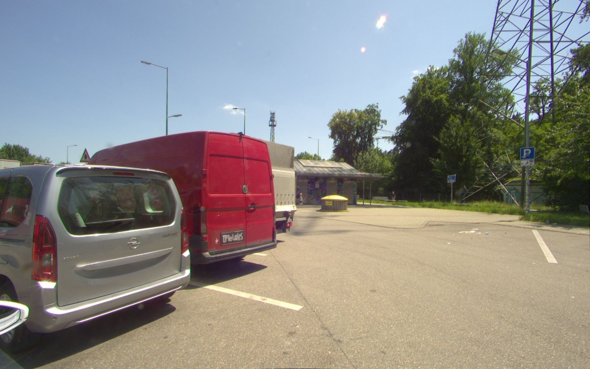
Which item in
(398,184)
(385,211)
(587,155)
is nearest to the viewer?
(587,155)

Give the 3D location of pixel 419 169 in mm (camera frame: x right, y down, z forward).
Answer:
(22080, -3581, 53582)

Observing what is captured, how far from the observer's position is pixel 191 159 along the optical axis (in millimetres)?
5092

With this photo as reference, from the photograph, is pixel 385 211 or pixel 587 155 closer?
pixel 587 155

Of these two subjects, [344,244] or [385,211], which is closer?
[344,244]

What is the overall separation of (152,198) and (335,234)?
8.23m

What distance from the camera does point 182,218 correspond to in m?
4.05

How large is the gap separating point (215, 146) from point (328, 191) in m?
25.3

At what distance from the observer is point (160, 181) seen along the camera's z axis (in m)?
3.78

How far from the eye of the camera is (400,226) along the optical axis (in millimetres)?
13605

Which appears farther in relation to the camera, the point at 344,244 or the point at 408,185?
the point at 408,185

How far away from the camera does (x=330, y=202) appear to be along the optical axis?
20880mm

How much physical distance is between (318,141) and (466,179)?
115 feet

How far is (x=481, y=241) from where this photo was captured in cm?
930

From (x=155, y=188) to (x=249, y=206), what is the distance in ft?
6.39

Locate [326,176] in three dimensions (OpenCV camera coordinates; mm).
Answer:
(2825, -1256, 27763)

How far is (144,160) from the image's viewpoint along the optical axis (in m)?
5.96

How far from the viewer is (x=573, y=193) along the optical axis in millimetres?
25071

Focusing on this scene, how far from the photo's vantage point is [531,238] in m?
9.99

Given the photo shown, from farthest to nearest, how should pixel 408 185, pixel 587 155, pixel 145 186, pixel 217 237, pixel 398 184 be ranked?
pixel 398 184, pixel 408 185, pixel 587 155, pixel 217 237, pixel 145 186

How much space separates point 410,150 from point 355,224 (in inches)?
1594

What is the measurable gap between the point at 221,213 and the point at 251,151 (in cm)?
133

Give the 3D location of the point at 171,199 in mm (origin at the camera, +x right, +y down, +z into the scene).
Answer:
(-1597, 113, 3884)
